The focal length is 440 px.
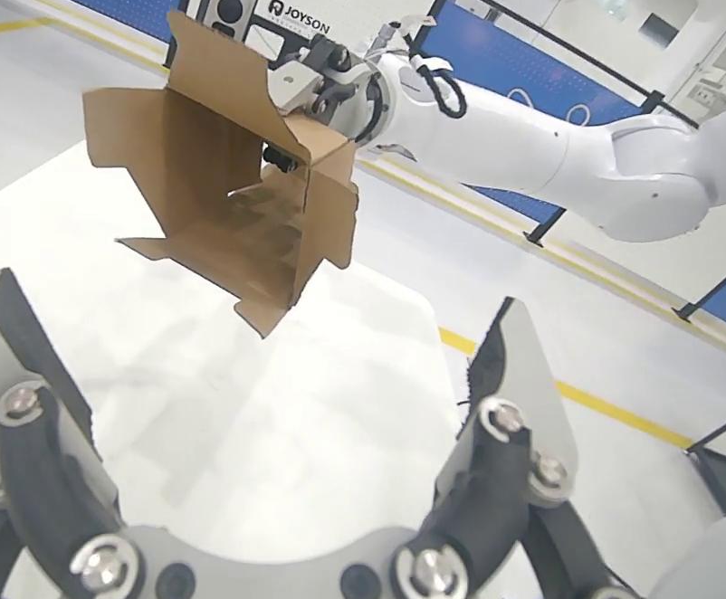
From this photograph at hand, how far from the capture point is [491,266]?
9.159 feet

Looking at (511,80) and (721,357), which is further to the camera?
(721,357)

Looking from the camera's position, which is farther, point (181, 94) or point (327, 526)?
point (327, 526)

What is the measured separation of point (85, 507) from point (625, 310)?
12.332ft

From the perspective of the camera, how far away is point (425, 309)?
0.717 metres

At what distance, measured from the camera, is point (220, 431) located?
35.8 centimetres

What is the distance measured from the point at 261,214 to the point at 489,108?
24.4 cm

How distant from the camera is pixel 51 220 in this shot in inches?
16.18

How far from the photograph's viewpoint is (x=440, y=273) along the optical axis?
2.380 meters

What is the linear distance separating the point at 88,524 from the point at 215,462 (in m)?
0.304

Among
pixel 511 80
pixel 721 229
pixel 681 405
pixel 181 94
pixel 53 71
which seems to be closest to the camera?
pixel 181 94

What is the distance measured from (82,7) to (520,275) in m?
3.431

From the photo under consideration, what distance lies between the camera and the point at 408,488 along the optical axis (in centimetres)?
43.4

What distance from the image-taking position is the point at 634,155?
1.542ft

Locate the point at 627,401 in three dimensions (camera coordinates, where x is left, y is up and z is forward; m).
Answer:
(-1.261, -0.487, 2.329)

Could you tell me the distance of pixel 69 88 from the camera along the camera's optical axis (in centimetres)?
186.3

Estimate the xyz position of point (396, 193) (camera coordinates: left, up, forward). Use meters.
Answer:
(-0.219, 0.714, 2.982)

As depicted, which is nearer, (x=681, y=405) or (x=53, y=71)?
(x=53, y=71)

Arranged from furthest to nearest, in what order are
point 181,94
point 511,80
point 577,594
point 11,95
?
1. point 511,80
2. point 11,95
3. point 181,94
4. point 577,594

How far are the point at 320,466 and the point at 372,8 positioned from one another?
2890 mm

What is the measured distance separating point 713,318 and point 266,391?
176.63 inches

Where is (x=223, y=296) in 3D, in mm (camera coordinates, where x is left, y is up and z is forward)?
(158, 3, 479)

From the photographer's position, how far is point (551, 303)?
2798 mm
